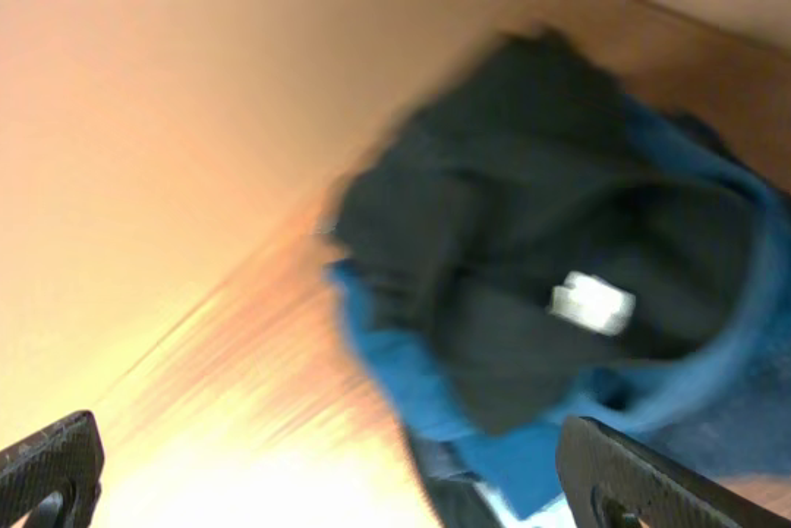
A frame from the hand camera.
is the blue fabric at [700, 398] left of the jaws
no
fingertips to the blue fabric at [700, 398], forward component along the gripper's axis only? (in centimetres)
11.9
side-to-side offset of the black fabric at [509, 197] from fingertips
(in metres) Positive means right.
+0.101
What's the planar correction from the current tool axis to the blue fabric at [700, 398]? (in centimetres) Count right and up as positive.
(+18.3, -9.1)
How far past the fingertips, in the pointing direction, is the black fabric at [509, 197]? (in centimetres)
20.8
